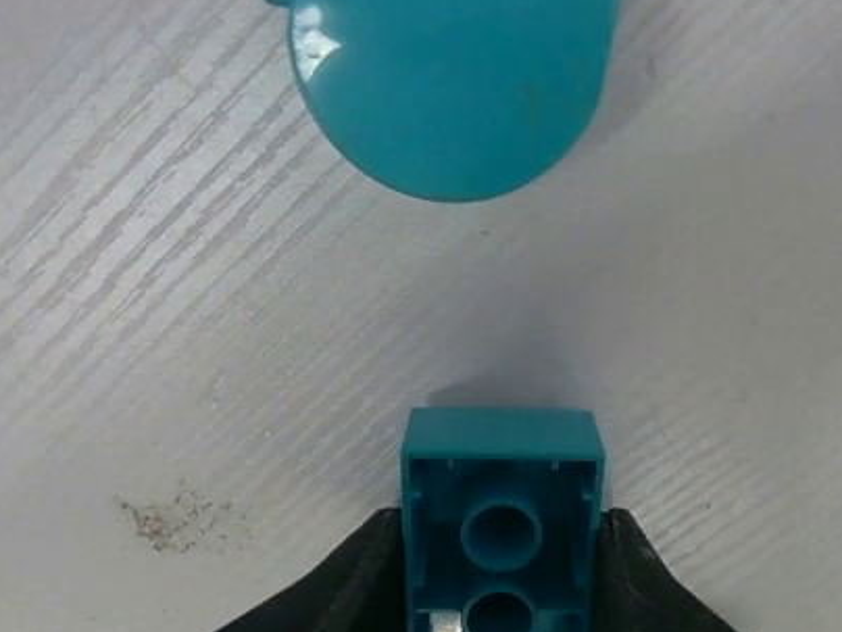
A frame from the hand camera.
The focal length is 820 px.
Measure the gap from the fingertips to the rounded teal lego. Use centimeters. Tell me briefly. My estimate: 8.3 centimeters.
